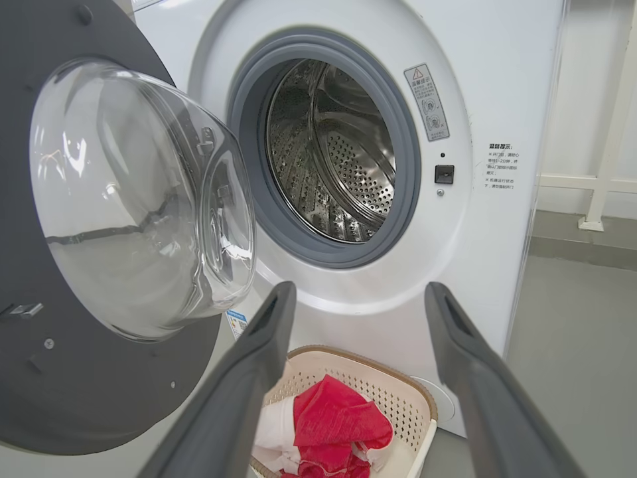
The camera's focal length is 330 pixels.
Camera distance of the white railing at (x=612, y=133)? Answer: around 0.77 meters
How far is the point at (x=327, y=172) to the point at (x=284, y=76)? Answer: around 0.30 meters
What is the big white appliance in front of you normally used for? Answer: Washing clothes
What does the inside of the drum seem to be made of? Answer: The drum seems to be made of shiny, perforated metal, probably stainless steel.
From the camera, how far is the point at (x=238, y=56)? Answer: around 0.45 meters
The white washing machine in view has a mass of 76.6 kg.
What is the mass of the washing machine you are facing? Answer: The washing machine has a mass of 76.6 kg.
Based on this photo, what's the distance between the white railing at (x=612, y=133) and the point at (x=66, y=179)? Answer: around 1.11 meters
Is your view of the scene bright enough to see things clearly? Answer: Yes, the scene is brightly and fairly evenly lit, so the main objects are easy to see.
